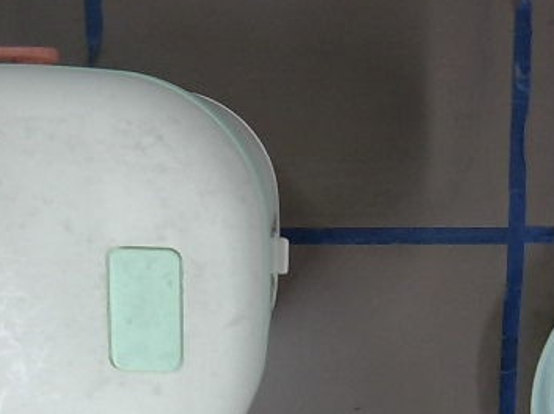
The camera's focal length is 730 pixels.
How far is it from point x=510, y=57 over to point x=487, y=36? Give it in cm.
1.8 centimeters

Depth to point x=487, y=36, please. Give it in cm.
41.4 centimeters

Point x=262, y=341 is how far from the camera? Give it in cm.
28.0 centimeters

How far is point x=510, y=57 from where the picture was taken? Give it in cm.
41.4 centimeters

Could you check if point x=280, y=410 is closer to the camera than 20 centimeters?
No

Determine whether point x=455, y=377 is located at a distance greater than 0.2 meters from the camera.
Yes

